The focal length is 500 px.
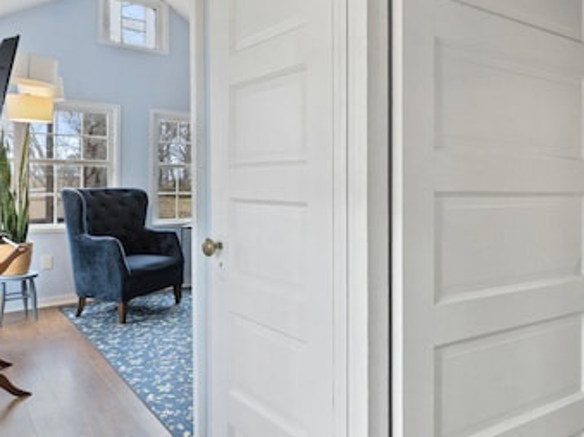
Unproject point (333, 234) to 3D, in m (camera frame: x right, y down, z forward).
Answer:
(0.10, 0.04, 1.14)

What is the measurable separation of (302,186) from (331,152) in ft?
0.48

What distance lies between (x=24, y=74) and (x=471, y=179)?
4.05 m

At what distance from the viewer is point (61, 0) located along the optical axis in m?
5.05

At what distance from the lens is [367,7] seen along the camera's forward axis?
40.6 inches

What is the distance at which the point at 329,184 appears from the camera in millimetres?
1152

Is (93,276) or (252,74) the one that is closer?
(252,74)

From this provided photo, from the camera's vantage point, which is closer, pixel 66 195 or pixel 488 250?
pixel 488 250

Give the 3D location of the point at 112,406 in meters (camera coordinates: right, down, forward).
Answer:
(-0.88, 0.96, 2.88)

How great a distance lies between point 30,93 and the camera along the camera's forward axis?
170 inches

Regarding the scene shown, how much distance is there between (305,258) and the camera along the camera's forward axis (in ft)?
4.10

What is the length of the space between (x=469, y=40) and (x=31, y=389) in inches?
120

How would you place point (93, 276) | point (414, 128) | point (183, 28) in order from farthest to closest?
point (183, 28), point (93, 276), point (414, 128)

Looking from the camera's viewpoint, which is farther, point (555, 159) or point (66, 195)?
point (66, 195)

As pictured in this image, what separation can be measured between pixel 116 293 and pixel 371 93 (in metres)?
3.80

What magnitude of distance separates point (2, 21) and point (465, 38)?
4841 millimetres

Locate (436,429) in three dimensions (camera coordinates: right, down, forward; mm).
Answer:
(332, 478, 1119)

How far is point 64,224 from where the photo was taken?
5159 mm

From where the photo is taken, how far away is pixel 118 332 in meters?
4.20

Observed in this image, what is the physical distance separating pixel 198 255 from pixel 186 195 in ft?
13.6

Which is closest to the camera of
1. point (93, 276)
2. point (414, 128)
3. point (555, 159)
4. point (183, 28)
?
point (414, 128)

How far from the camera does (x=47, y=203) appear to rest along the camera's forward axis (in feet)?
17.3

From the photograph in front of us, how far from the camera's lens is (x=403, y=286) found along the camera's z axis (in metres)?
1.05
